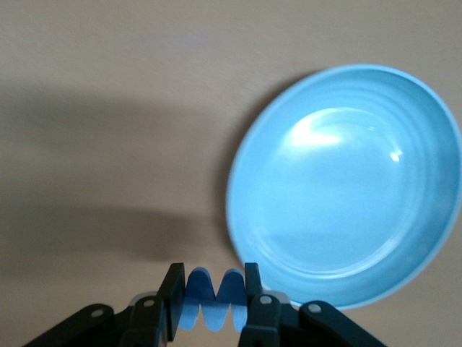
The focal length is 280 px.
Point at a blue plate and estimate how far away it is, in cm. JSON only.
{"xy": [339, 181], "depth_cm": 22.6}
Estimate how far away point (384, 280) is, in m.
0.242
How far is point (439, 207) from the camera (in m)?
0.235
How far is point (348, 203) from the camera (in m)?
0.231
